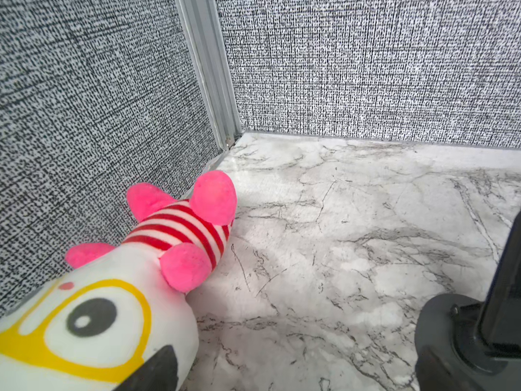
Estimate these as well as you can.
Tool tip moves 7 centimetres along its heading. Still short of the dark round-based stand at [514, 380] afterwards?
nope
Tool tip moves 0.8 centimetres along its heading. Still short of the plush toy at [83, 360] afterwards?
yep
Should the end effector go left or right so it's aligned with the plush toy at [83, 360]?
left
Before approaching the dark round-based stand at [514, 380], how far must I move horizontally and vertically to be lined up? Spell it out.
right fifteen centimetres / down eight centimetres
